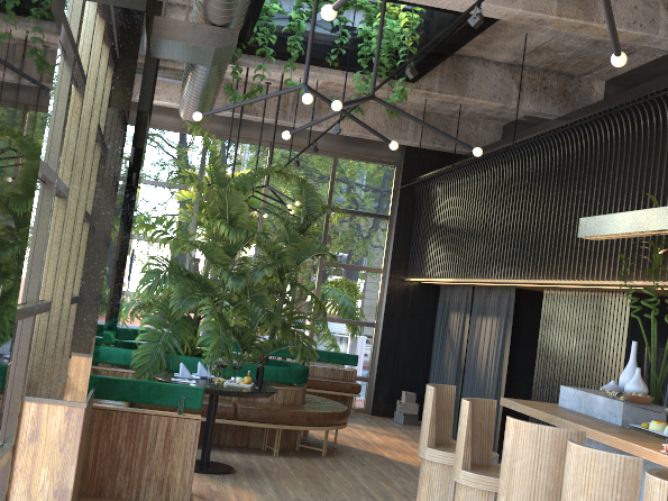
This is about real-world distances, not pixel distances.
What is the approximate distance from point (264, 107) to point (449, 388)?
741cm

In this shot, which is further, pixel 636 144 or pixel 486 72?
pixel 486 72

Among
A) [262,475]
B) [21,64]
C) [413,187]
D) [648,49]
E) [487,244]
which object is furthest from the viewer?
[413,187]

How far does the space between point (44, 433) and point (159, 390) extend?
1.26 meters

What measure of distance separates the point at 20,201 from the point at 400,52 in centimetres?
732

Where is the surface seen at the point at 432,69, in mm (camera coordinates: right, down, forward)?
(997, -1838, 10034)

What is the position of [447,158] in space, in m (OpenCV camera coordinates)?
(1.71, -1.38, 15.00)

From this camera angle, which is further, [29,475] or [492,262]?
[492,262]

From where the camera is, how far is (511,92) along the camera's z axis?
36.0 feet

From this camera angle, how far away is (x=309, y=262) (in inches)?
584

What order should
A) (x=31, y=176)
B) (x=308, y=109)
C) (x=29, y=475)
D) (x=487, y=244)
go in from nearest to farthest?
(x=31, y=176), (x=29, y=475), (x=487, y=244), (x=308, y=109)

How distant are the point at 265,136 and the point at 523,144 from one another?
6.01m

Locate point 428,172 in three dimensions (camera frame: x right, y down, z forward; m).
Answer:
(1.42, -1.18, 14.94)

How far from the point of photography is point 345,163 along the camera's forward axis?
14.9m

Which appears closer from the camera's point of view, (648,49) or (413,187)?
(648,49)

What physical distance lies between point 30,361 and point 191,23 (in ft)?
9.03

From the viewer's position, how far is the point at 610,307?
30.4 feet

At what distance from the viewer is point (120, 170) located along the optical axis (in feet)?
20.6

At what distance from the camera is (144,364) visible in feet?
32.5

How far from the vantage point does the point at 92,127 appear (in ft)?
20.5

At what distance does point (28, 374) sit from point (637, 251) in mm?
4618

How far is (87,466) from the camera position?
7176 millimetres

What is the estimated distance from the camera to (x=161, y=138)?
47.5 ft
